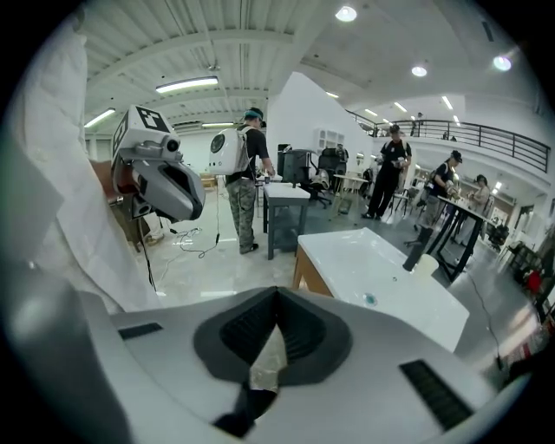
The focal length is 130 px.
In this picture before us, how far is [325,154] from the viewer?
8.184 ft

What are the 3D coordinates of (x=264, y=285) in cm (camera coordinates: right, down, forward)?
(-14.1, 60.7, 115.4)

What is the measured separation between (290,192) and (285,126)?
255.3 centimetres

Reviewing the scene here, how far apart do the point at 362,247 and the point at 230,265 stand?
50.09 inches

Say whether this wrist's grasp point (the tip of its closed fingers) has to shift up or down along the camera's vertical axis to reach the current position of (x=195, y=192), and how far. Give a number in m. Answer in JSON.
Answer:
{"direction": "up", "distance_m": 0.088}

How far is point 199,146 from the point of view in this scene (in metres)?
3.908

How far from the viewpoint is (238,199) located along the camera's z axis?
121.0 centimetres

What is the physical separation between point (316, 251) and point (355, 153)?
202.00 inches

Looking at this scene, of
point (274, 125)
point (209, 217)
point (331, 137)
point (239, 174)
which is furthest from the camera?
point (331, 137)

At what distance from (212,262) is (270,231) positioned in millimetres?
762

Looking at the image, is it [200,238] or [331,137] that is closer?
[200,238]

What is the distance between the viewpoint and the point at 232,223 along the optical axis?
2177 mm

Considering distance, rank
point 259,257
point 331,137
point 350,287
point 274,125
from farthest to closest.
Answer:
point 331,137
point 274,125
point 259,257
point 350,287

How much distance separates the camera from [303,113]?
112.44 inches

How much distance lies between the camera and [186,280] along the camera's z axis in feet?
3.534

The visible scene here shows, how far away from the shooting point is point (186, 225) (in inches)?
77.07

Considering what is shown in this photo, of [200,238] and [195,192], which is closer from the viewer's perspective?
[195,192]

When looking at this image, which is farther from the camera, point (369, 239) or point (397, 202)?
point (397, 202)

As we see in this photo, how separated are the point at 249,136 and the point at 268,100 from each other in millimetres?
2630

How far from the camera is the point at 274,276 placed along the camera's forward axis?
126.5 centimetres

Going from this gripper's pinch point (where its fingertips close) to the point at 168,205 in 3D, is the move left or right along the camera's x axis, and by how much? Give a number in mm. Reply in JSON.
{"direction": "left", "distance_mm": 115}

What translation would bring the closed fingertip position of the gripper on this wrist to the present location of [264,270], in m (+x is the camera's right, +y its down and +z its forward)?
(-0.142, 0.463, 1.221)

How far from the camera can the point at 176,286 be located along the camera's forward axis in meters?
0.989

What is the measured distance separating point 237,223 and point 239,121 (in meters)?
4.566

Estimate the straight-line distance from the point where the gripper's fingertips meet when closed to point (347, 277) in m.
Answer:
0.374

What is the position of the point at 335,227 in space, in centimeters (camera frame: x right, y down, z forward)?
(83.6, 9.5, 186.1)

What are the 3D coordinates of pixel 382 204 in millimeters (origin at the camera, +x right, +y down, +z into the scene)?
(2042, -336, 2173)
